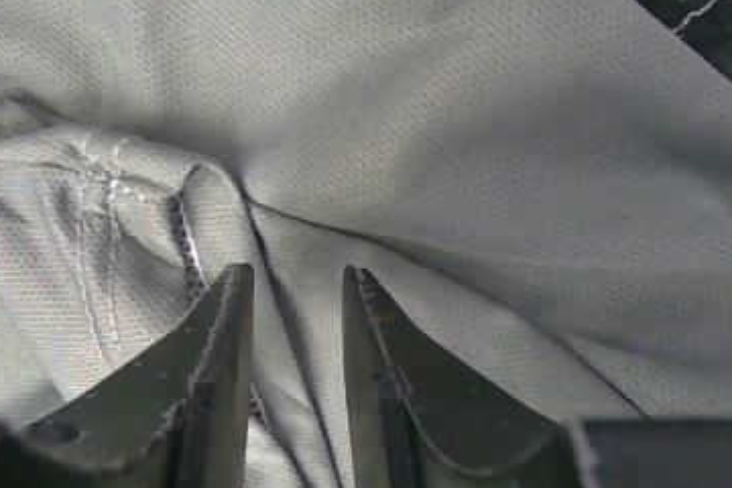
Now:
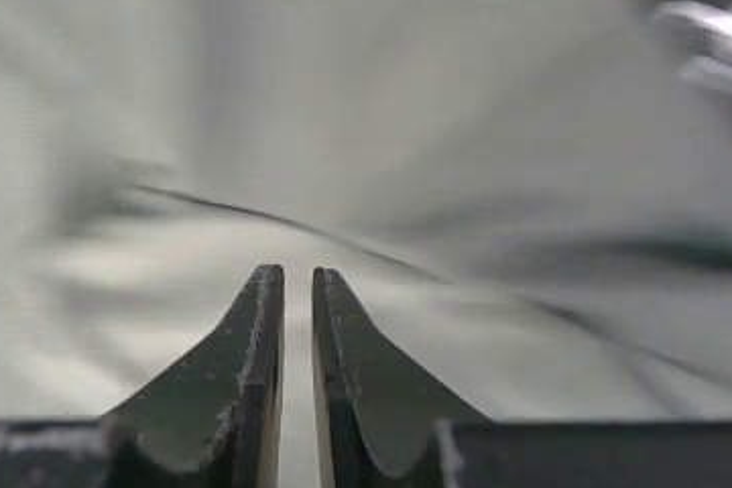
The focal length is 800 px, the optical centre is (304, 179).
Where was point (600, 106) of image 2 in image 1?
[358, 34]
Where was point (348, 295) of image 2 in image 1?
on the gripper
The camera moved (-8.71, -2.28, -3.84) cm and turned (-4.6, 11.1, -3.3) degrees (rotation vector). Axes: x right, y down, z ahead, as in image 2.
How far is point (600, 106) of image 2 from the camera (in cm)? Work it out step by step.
In image 1: (358, 34)
Lens distortion: small
Without the rotation = (358, 34) rotated by (4.6, -11.1, 3.3) degrees = (212, -36)
Disparity in x = 212 - 600 = -388 px
Pixels from centre = 212 - 304 = -92 px
Depth = (focal length · move right - pixels from centre · move ahead) / disparity = (800 · (-8.71) - (-92) · (-3.84)) / (-388) = (-6968 - 353.28) / (-388) = -7321.28 / (-388) = 18.9 cm
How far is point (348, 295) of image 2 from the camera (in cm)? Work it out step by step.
In image 1: it moves with the camera, so can't triangulate
Estimated depth ≈ 12.7 cm
